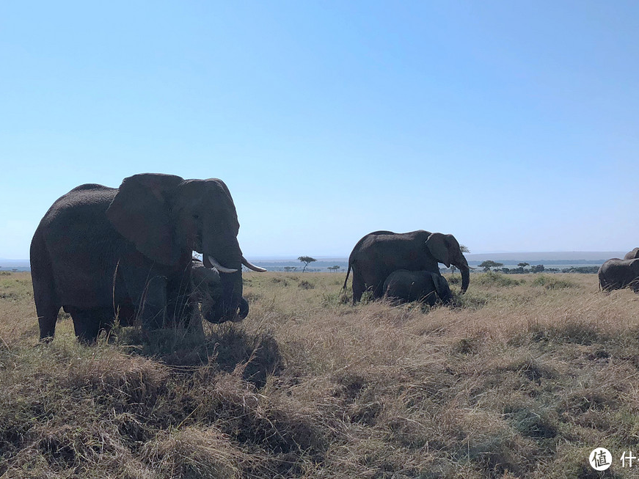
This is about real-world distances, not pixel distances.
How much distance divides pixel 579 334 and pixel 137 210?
6.03 metres

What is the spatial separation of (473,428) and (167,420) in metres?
2.62

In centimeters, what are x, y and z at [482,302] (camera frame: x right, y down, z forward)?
(387, 150, 1275)

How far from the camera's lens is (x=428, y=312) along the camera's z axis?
10.4 m

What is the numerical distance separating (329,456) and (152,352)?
2.16 metres

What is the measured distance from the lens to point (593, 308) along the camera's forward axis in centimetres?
840

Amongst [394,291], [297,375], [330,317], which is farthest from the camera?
[394,291]

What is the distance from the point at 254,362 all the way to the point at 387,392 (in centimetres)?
137

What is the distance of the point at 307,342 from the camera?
239 inches

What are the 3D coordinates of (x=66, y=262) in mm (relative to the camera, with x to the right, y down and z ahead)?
(-3102, 280, 6548)

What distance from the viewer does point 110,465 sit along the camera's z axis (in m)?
3.77

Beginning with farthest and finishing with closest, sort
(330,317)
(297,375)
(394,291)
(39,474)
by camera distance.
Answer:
(394,291), (330,317), (297,375), (39,474)

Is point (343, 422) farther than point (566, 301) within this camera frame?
No

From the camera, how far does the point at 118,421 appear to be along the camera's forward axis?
13.8 ft

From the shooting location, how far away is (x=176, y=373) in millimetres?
4874

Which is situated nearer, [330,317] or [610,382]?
[610,382]

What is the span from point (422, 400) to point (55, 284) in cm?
478

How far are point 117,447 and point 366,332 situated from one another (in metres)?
3.72

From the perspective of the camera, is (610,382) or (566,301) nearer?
(610,382)

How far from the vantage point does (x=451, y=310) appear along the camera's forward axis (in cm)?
1073

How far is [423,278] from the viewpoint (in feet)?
39.9

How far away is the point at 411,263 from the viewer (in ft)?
43.4

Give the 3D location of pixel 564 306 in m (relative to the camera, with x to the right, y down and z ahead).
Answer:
(4.02, 1.10, 8.80)
